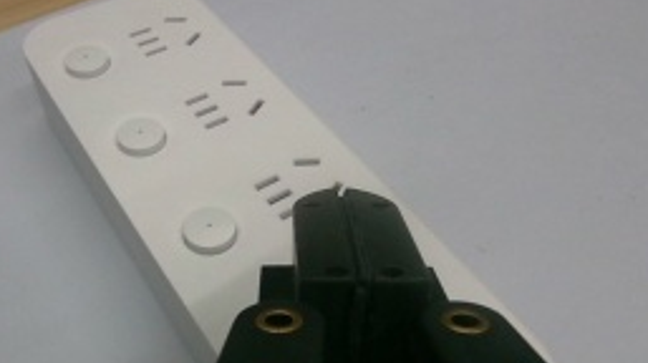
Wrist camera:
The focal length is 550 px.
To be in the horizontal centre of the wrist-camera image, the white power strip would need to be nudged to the right.
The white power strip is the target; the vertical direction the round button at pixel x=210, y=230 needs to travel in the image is up.
